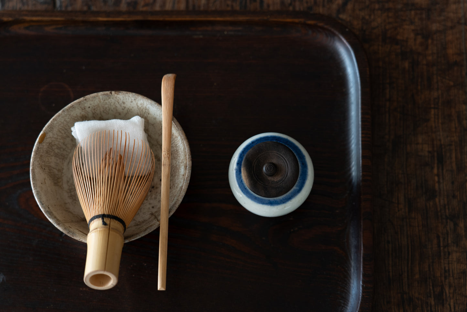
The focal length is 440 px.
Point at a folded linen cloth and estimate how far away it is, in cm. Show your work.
Pixel: (118, 140)
Endpoints: (71, 130), (150, 153)
Size in pixels = √((150 - 71)² + (153 - 130)²) = 82 px
True size ≈ 6.9 cm
Distance = focal length × true size / size in pixels = 440 × 6.9 / 82 = 37.0 cm
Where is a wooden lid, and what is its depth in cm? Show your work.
Pixel: (270, 169)
Endpoints: (241, 168), (298, 171)
Size in pixels = √((298 - 241)² + (171 - 168)²) = 57 px
True size ≈ 4.4 cm
Distance = focal length × true size / size in pixels = 440 × 4.4 / 57 = 34.0 cm
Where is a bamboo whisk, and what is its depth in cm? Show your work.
Pixel: (110, 197)
Endpoints: (99, 288), (117, 131)
Size in pixels = √((117 - 99)² + (288 - 131)²) = 158 px
True size ≈ 12.6 cm
Distance = focal length × true size / size in pixels = 440 × 12.6 / 158 = 35.1 cm
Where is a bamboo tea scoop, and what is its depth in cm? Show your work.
Pixel: (164, 177)
Endpoints: (161, 289), (168, 74)
Size in pixels = √((168 - 161)² + (289 - 74)²) = 215 px
True size ≈ 17.3 cm
Distance = focal length × true size / size in pixels = 440 × 17.3 / 215 = 35.4 cm
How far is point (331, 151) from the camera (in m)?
0.398
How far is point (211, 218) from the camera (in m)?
0.382
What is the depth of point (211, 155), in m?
0.395
